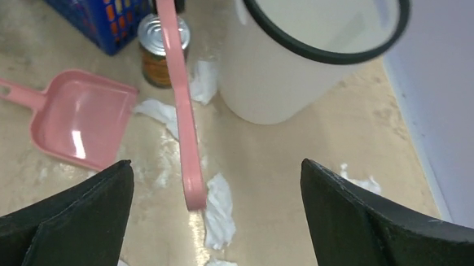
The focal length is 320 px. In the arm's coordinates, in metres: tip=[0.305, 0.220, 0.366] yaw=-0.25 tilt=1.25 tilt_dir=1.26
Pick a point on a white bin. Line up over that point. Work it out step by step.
White bin: pixel (311, 26)
Spot straight below the gripper: (173, 225)
Error right in the image ≈ 0.183 m
Error up in the image ≈ 0.281 m
Image right, in the arm's axes = (cos(yaw), sin(yaw)) = (cos(-0.25), sin(-0.25)) = (0.969, -0.247)
Image up, in the arm's axes = (-sin(yaw), cos(yaw)) = (0.247, 0.969)
Move = error right × image right + error up × image up = 0.183 × (0.969, -0.247) + 0.281 × (0.247, 0.969) = (0.247, 0.227) m
New position = tip + move = (0.305, 0.220) + (0.247, 0.227) = (0.552, 0.447) m
Distance to move = √(0.247² + 0.227²) = 0.335 m
Lined up to begin with (within 0.02 m)? 0.335 ≥ 0.02, so no
